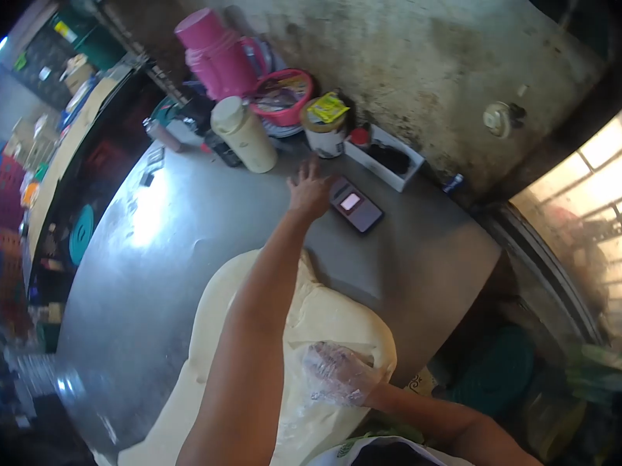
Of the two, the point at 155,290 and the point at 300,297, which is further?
the point at 155,290

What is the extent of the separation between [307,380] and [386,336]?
0.645ft

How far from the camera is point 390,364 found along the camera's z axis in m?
0.43

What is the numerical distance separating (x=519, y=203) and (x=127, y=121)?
2.19m

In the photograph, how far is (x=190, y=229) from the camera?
24.80 inches

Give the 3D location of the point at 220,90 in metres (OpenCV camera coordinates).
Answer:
(-0.235, -0.370, 0.509)

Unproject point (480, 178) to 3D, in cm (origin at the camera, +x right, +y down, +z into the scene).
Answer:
(36.5, -12.0, 41.0)

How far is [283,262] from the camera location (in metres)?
0.36

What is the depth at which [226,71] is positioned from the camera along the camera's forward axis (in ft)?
1.50

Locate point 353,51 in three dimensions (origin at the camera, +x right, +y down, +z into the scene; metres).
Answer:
(0.082, -0.363, 0.369)

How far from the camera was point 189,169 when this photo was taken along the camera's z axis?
684 millimetres

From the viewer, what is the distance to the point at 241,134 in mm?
470

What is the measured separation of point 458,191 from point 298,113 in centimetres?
43.4

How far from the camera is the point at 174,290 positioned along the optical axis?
595 mm

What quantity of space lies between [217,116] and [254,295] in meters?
0.37

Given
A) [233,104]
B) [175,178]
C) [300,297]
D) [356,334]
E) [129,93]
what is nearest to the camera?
[233,104]

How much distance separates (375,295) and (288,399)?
1.066 feet

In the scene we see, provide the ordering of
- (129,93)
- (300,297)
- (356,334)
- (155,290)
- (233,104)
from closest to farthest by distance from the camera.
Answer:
(233,104)
(356,334)
(300,297)
(155,290)
(129,93)

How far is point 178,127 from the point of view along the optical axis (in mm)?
693

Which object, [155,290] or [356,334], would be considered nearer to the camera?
[356,334]

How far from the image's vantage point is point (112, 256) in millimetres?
666

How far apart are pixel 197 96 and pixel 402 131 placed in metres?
0.72

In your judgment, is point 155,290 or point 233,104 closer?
point 233,104
